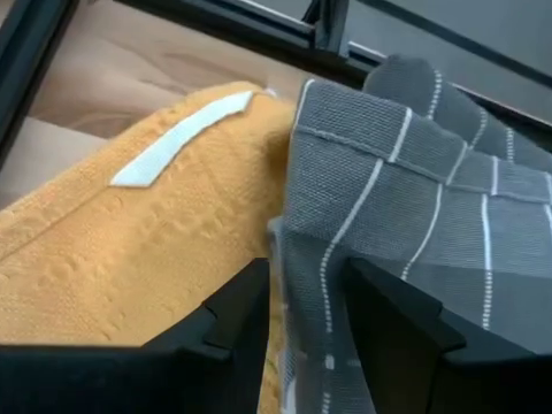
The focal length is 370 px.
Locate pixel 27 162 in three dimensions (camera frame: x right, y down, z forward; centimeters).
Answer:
(-13.2, -2.3, 19.1)

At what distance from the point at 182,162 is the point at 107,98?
0.11 metres

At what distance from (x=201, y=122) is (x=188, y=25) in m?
0.14

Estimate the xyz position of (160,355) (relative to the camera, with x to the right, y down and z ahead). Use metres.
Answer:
(-0.011, 0.014, 0.034)

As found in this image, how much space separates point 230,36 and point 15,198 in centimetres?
16.8

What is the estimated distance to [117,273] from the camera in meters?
0.13

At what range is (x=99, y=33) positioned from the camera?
0.762 ft

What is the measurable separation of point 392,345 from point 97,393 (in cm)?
5.6

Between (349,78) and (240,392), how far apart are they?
0.850ft

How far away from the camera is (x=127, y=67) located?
23.1 centimetres

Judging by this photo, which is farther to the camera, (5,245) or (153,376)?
(5,245)

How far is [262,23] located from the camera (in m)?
0.26

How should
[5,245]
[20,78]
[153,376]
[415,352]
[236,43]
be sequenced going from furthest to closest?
[236,43]
[20,78]
[5,245]
[415,352]
[153,376]

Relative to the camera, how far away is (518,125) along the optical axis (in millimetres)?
308

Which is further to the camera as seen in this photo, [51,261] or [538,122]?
[538,122]

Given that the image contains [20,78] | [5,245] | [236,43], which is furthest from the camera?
[236,43]

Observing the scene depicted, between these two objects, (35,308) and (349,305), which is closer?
(349,305)

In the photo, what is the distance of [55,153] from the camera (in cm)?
19.8

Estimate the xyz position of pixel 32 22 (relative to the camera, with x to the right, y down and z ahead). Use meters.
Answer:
(-0.136, -0.103, 0.202)

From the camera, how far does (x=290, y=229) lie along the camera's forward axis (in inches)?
4.35

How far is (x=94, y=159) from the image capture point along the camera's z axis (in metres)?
0.14

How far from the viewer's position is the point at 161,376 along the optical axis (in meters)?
0.04

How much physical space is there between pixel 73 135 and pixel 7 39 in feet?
0.20
